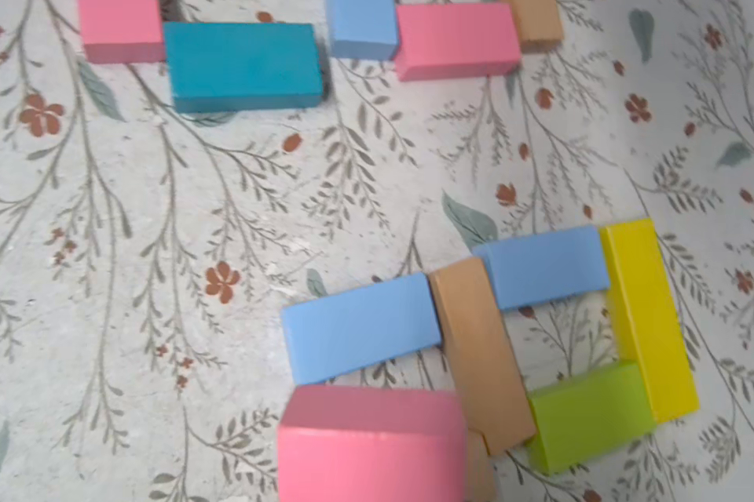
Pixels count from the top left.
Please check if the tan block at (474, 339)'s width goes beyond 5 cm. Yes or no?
No
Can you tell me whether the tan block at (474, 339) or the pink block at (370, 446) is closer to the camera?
The pink block, by the look of it.
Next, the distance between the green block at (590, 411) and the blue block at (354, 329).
Around 11.3 cm, point to point.
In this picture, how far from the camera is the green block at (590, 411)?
It's 23.4 cm away.
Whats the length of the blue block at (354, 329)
It's 6.1 cm long.
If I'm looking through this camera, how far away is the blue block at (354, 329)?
Looks like 20.7 cm.
